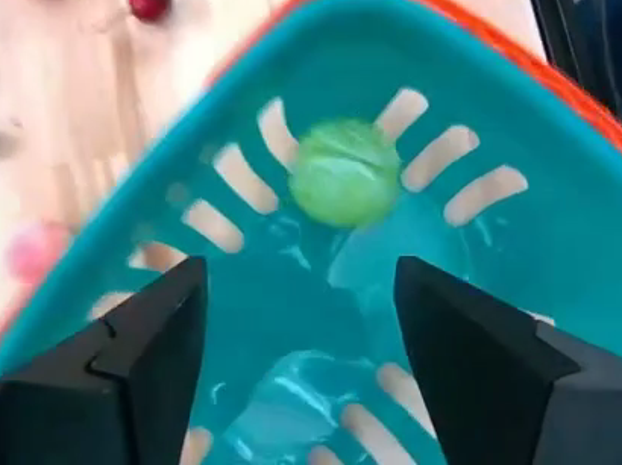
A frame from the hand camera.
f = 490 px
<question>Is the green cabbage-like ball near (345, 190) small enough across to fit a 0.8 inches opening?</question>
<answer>no</answer>
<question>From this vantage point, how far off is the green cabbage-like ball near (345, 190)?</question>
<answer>The green cabbage-like ball near (345, 190) sits 0.222 metres from the camera.</answer>
